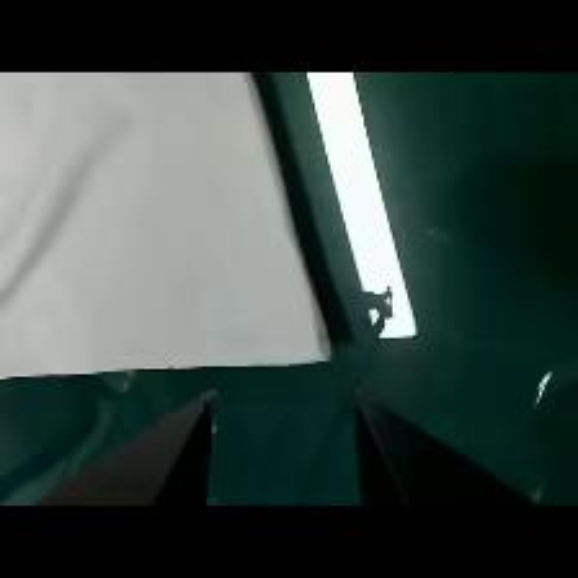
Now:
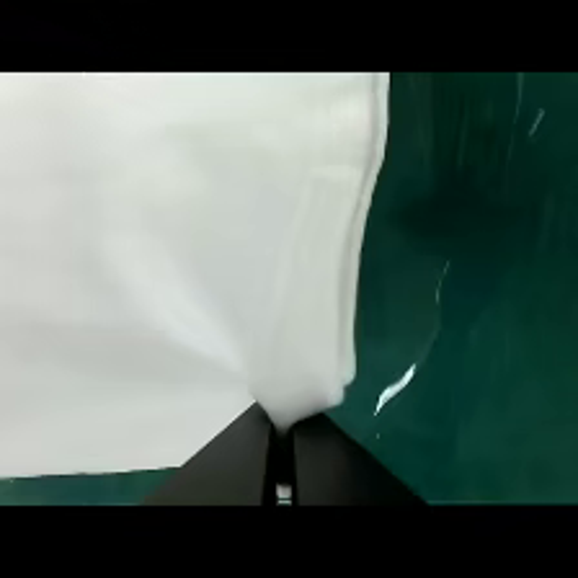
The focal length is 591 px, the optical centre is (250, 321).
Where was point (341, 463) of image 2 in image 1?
on the gripper
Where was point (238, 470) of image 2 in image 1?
on the gripper
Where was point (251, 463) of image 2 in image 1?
on the gripper
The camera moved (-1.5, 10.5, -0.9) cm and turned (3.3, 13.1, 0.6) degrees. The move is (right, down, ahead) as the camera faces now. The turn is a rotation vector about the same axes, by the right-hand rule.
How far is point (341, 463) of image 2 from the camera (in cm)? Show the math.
Same point in image 1: it moves with the camera, so can't triangulate
Depth: about 11.9 cm
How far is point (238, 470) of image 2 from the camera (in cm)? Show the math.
Same point in image 1: it moves with the camera, so can't triangulate
Depth: about 11.6 cm
